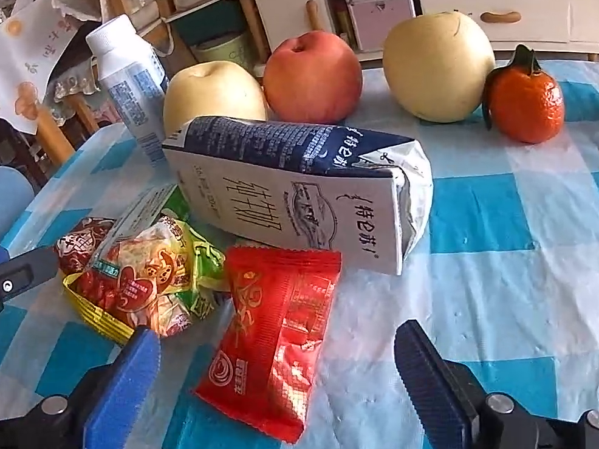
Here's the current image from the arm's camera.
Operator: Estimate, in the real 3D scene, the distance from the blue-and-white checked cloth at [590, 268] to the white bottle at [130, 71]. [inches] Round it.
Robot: 13 inches
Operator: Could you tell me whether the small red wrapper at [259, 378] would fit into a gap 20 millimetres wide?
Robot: no
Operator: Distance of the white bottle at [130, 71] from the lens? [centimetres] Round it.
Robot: 26 centimetres
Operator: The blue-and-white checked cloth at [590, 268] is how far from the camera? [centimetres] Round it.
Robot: 13 centimetres
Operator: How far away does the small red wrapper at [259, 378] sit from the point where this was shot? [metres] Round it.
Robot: 0.14 metres
